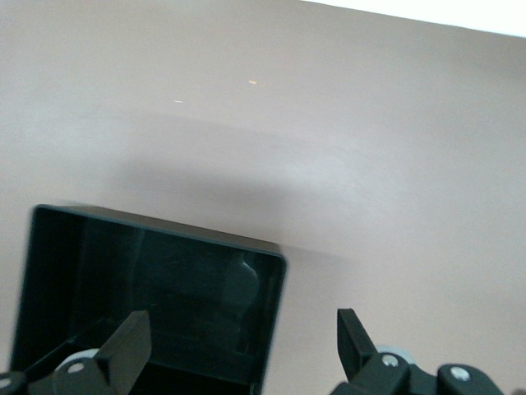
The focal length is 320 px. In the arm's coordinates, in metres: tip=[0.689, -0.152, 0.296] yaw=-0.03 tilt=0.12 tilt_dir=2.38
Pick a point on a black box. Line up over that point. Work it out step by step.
Black box: at (101, 263)
Spot straight below the gripper: (275, 232)
Offset right in the picture ~ -0.274 m
Offset up in the picture ~ -0.048 m
Picture right, in the arm's axes = (cos(yaw), sin(yaw)) = (cos(-0.03), sin(-0.03)) = (1.000, -0.030)
Picture up, in the arm's axes = (-sin(yaw), cos(yaw)) = (0.030, 1.000)
Move = offset right * picture right + offset up * picture up = -0.274 * (1.000, -0.030) + (-0.048) * (0.030, 1.000) = (-0.275, -0.040) m
New position = tip + move = (0.689, -0.152) + (-0.275, -0.040) = (0.414, -0.192) m
Distance to move = sqrt((-0.275)**2 + (-0.040)**2) = 0.278 m
Lined up before the move (within 0.02 m)? 0.278 >= 0.02, so no
